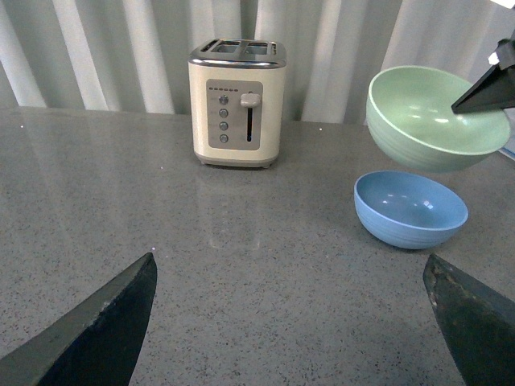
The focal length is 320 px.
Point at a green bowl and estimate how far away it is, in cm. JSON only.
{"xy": [414, 125], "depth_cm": 38.3}
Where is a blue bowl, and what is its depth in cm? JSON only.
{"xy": [406, 209], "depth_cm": 45.2}
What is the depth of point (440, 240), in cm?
36.6
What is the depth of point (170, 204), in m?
0.473
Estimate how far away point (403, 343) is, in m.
0.287
